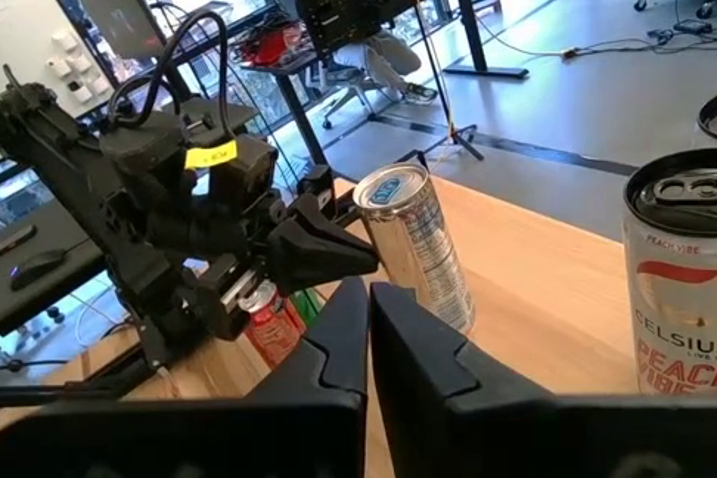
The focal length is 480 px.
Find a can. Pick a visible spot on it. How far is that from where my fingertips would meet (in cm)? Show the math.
Where the fingertips would meet: at (378, 296), depth ≈ 10.9 cm
Can: at (393, 195), depth ≈ 31.1 cm
Ahead = object depth - fingertip depth = 31.1 - 10.9 = 20.2 cm
Right of the fingertips ≈ 2.9 cm
Down from the fingertips ≈ -3.1 cm
Distance = √(ahead² + right² + down²) = √(20.2² + 2.9² + (-3.1)²) = 20.6 cm
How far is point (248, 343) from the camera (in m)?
0.683
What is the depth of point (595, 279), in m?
0.355
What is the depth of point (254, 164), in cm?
35.1
